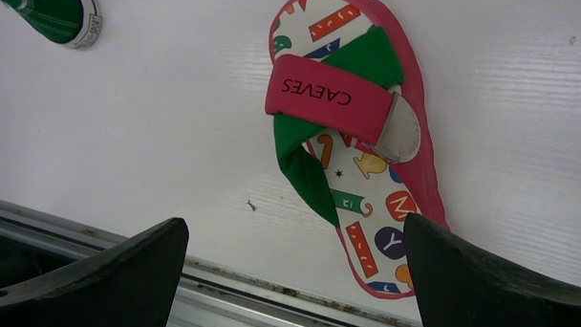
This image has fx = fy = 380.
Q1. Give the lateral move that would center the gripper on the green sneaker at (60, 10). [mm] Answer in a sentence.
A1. I need to move sideways to line up with the green sneaker at (60, 10), and the move is 242 mm to the left.

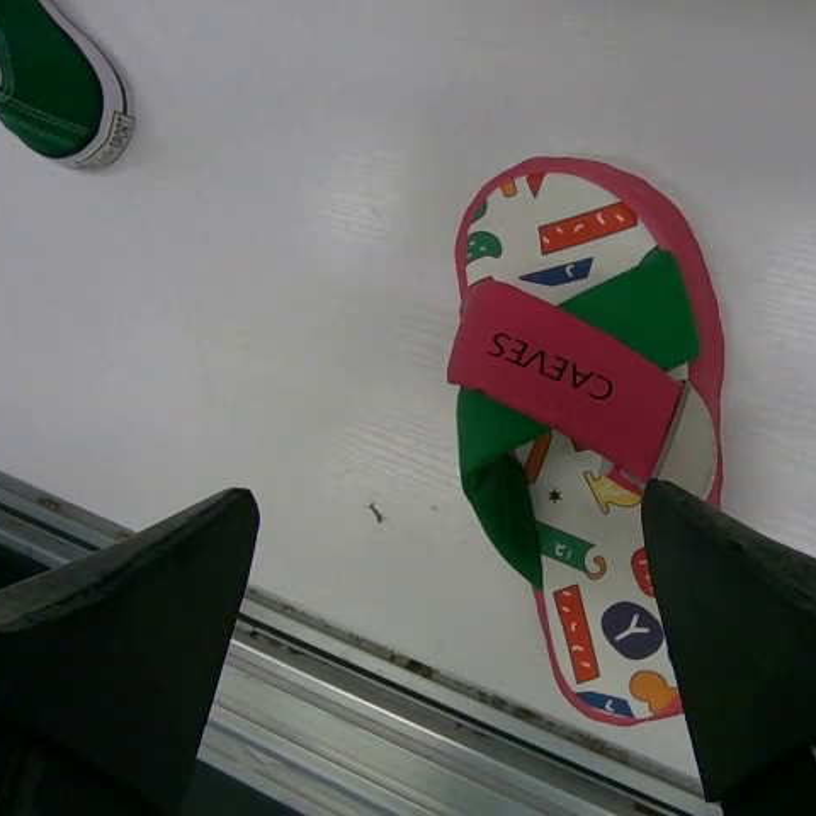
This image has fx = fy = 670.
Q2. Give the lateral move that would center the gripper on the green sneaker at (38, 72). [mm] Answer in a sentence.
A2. I need to move sideways to line up with the green sneaker at (38, 72), and the move is 217 mm to the left.

